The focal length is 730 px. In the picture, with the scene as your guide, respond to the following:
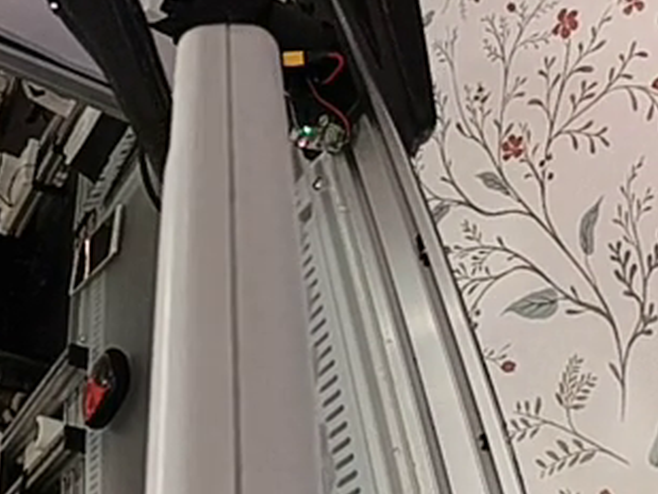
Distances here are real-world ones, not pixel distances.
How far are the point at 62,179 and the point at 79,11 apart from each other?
4.189ft

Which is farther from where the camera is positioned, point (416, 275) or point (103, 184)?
point (103, 184)

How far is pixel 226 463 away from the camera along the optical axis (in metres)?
0.063

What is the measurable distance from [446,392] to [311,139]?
23.5cm

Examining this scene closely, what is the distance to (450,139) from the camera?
0.437 m

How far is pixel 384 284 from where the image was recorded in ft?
1.461

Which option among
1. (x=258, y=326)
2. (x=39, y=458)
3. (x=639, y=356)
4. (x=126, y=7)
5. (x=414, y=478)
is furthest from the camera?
(x=39, y=458)

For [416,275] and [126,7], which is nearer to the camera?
[126,7]

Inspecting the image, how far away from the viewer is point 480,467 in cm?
34.3

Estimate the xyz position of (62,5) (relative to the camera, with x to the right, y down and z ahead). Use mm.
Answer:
(-47, -43, 119)

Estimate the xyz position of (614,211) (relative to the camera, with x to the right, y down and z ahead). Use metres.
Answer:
(0.135, -0.015, 0.326)

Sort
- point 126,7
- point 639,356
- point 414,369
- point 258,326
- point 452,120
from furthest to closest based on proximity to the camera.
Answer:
1. point 452,120
2. point 414,369
3. point 639,356
4. point 126,7
5. point 258,326

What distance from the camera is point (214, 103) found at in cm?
9.4

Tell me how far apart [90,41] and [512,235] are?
0.291 metres

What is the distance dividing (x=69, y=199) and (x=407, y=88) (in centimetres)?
124.6

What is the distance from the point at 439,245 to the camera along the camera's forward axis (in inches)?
16.39

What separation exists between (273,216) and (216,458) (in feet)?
0.100

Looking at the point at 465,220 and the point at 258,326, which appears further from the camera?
the point at 465,220

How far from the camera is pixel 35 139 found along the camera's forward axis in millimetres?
1308

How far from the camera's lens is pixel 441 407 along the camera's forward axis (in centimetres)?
37.5

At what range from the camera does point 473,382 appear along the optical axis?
364 millimetres

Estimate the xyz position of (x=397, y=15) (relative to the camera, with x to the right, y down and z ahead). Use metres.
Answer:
(0.013, -0.041, 0.127)

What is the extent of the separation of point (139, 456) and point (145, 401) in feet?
0.176
